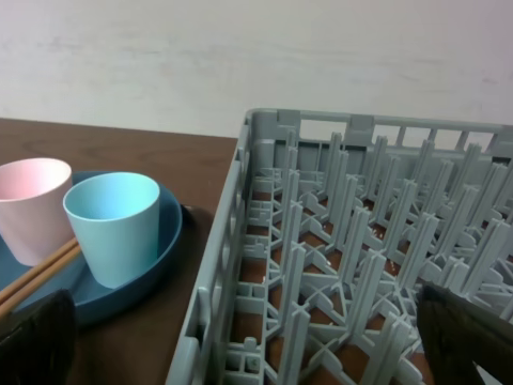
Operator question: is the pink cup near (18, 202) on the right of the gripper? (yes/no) no
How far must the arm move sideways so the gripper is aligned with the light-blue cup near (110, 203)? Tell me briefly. For the light-blue cup near (110, 203): 12 cm to the left.
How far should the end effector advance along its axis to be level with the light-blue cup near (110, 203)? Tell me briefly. About 21 cm.
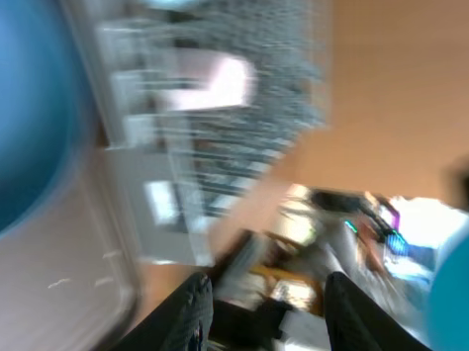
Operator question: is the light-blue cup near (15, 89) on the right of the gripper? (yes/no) no
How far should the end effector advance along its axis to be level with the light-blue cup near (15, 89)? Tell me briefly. About 19 cm.
